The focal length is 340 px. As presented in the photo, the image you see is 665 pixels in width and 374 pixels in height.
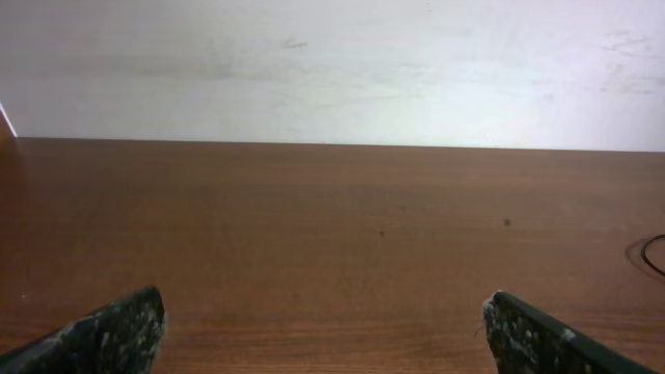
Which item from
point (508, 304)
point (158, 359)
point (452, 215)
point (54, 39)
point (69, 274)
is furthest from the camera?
point (54, 39)

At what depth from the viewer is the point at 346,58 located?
0.55 m

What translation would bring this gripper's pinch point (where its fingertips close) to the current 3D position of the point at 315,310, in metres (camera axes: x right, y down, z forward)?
(-0.015, 0.075, 0.204)

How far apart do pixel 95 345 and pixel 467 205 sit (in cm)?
45.3

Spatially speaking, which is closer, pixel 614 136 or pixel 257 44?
pixel 257 44

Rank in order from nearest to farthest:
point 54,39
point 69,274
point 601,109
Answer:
1. point 69,274
2. point 54,39
3. point 601,109

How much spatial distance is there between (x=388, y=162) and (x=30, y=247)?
47.3cm

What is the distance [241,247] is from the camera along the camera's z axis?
367 millimetres

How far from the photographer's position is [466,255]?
1.209ft

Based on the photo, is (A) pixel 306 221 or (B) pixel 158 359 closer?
(B) pixel 158 359

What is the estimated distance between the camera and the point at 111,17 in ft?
1.70

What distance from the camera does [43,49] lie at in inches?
21.23

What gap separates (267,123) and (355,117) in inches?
6.26

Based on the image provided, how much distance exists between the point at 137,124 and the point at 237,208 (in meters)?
0.32

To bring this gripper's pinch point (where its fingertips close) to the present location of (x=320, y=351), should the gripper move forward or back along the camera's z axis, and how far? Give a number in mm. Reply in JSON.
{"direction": "forward", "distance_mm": 170}

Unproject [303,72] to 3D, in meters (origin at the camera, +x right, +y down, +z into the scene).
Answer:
(-0.049, -0.193, 0.563)

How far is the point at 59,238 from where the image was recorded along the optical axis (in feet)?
1.21

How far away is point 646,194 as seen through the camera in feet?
1.65

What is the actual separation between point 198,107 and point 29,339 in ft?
1.37

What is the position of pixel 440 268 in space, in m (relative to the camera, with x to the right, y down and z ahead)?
(0.110, 0.084, 0.349)

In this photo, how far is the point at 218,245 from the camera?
0.37 metres

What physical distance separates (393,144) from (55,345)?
60.4 centimetres

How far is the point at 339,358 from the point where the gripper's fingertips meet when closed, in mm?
193

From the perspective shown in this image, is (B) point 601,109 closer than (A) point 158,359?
No

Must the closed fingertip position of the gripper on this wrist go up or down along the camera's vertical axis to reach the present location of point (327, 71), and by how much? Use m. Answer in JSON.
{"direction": "up", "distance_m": 0.229}

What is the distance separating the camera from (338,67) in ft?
1.84

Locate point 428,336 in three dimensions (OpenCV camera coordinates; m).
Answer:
(0.079, 0.124, 0.281)
